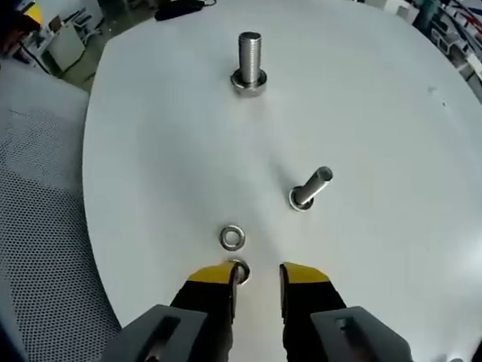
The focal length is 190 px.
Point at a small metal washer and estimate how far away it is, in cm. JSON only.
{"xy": [231, 229], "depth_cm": 13.8}
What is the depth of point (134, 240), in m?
0.133
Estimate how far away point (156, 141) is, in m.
0.163
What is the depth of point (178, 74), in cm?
19.5
